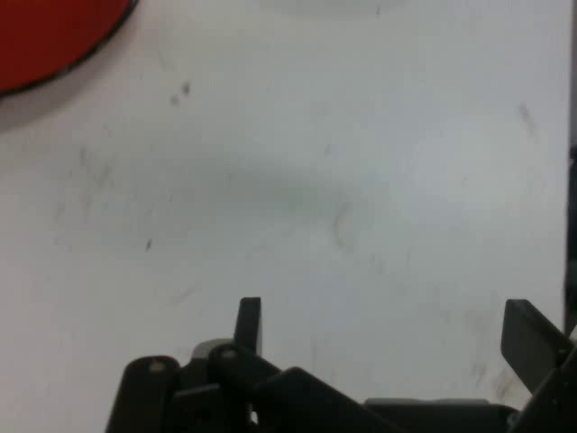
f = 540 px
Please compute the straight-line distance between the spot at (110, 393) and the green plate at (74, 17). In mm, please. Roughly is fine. I don't see any green plate in this image.
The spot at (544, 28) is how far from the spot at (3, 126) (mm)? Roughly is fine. 396 mm
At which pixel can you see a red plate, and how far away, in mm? (46, 36), 383 mm
